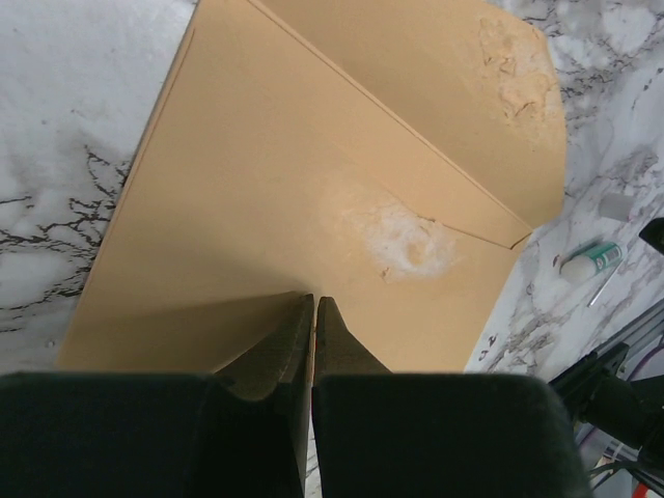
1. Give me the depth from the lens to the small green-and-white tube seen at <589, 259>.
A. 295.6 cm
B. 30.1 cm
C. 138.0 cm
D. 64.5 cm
B
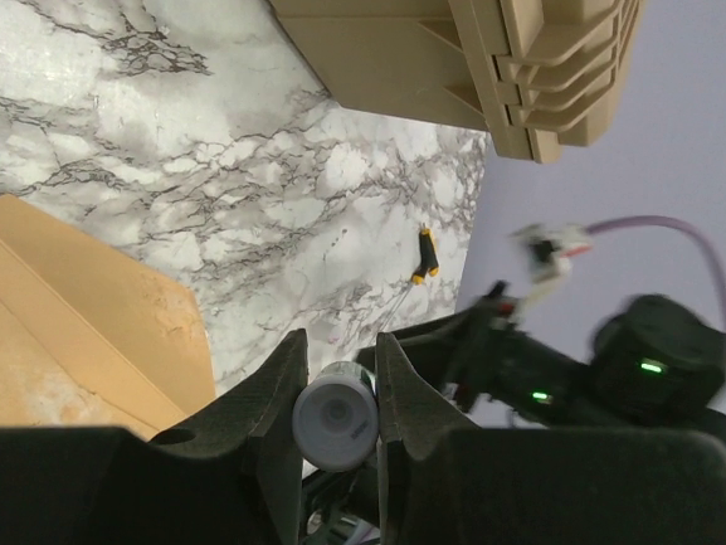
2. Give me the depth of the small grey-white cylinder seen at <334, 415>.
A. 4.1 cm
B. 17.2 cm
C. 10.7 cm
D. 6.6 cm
C
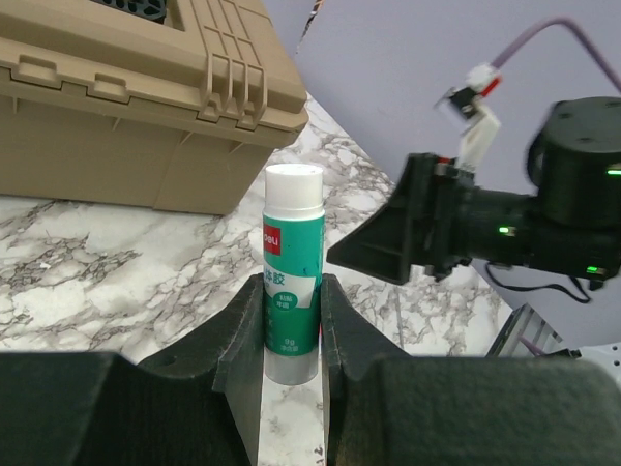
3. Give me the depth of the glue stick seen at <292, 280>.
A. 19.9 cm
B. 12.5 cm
B
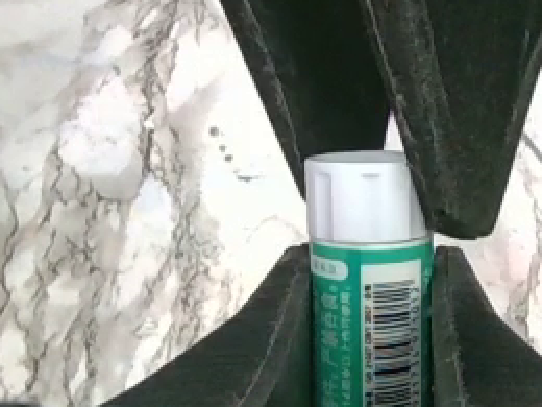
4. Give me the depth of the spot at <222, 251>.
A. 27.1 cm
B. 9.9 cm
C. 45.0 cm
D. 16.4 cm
C
